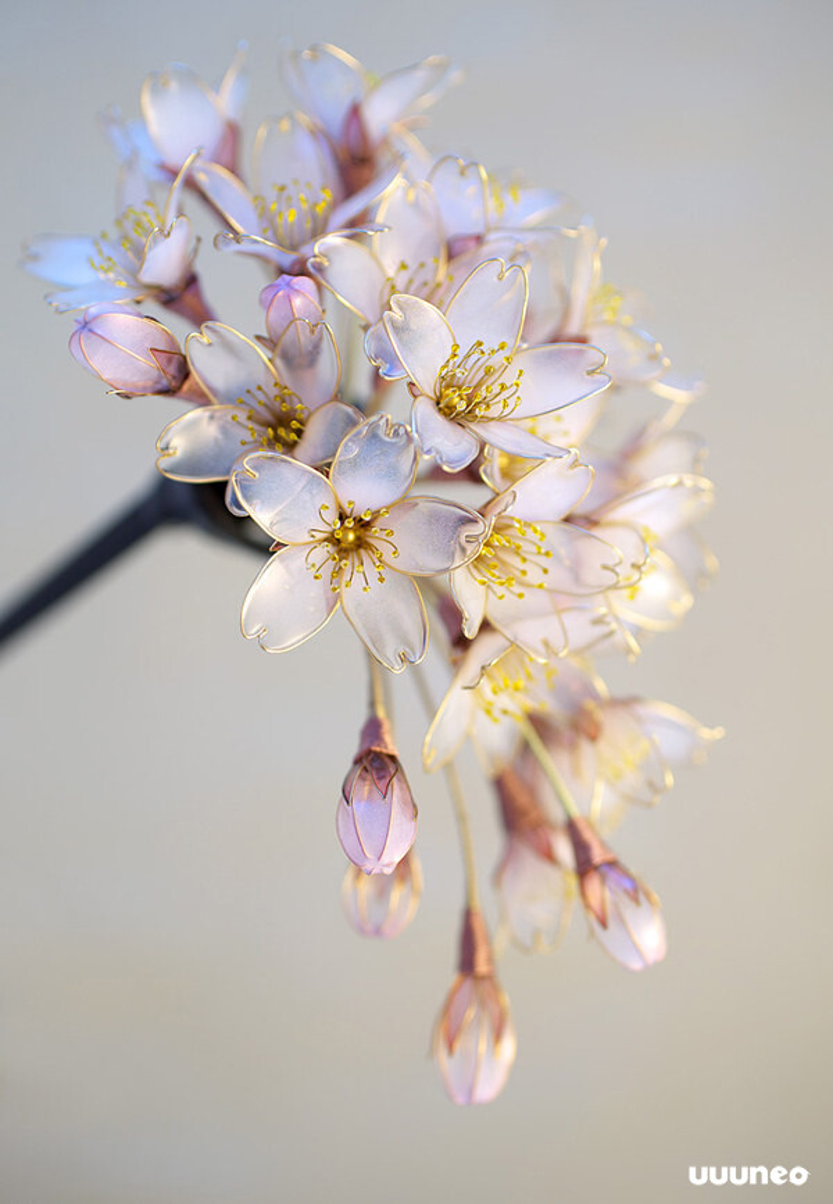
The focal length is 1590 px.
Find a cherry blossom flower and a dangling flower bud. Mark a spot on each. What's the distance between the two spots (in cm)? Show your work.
Cherry blossom flower: pixel (350, 545), depth ≈ 16.2 cm
Dangling flower bud: pixel (475, 1024), depth ≈ 18.1 cm
Offset in the image plane ≈ 5.5 cm
Depth offset = 18.1 − 16.2 = 1.9 cm
Total distance = √(offset in the image plane² + depth offset²) = √(5.5² + 1.9²) = 5.8 cm
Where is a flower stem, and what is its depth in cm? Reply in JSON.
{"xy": [458, 804], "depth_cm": 18.7}
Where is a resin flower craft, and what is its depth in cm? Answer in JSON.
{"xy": [419, 479], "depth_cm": 18.0}
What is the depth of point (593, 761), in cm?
18.8
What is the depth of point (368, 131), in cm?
18.5
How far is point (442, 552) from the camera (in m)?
0.155
